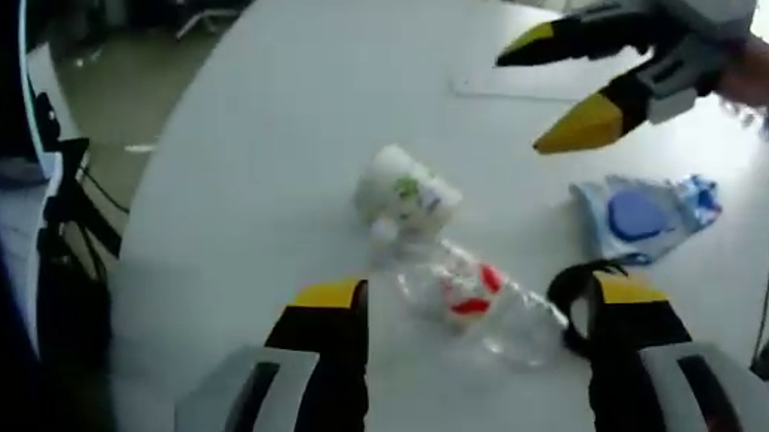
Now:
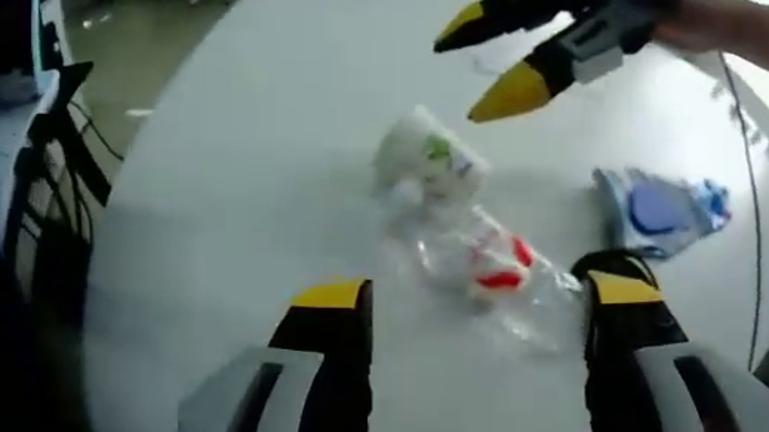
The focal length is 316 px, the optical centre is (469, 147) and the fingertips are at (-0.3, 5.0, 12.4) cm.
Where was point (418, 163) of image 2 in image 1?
[389, 203]
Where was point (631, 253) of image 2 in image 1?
[612, 263]
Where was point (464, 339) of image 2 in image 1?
[444, 360]
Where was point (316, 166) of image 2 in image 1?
[302, 207]
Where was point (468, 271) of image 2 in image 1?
[442, 299]
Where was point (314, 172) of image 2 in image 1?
[301, 212]
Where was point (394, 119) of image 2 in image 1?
[370, 156]
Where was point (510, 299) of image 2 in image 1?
[482, 323]
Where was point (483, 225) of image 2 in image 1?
[452, 256]
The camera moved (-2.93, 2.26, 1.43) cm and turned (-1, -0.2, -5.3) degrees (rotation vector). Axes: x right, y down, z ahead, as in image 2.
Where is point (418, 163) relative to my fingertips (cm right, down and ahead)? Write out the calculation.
Same point in image 1: (389, 203)
Lens distortion: small
With the camera's turn undone = (389, 203) rotated by (1, 0.2, 5.3) degrees = (386, 190)
Parallax in x = 386 − 418 = -32 px
Pixels from centre = 386 − 469 = -83 px
Depth = (focal length × move right − pixels from centre × move ahead) ÷ parallax = (316 × (-2.93) − (-83) × 1.43) ÷ (-32) = (-925.88 − (-118.69)) ÷ (-32) = -807.19 ÷ (-32) = 25.2 cm
Right of the camera = (x − centre x) × depth ÷ focal length = (418 − 469) × 25.2 ÷ 316 = -4.1 cm
Down from the camera = (y − centre y) × depth ÷ focal length = (163 − 147) × 25.2 ÷ 316 = 1.3 cm
Offset = (right, down, depth) − fingertips = (-4.1, 1.3, 25.2) − (-0.3, 5.0, 12.4) = (-3.8, -3.7, 12.8) cm
Would closing now pinch that exact spot? no
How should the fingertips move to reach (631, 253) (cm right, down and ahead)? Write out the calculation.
Same point in image 1: (612, 263)
Lens distortion: too large to triangulate
Depth ≈ 29.7 cm
Right of the camera ≈ 17.7 cm
Down from the camera ≈ 11.6 cm
Offset = (right, down, depth) − fingertips = (17.7, 11.6, 29.7) − (-0.3, 5.0, 12.4) = (18.0, 6.6, 17.3) cm
Would closing now pinch that exact spot? no
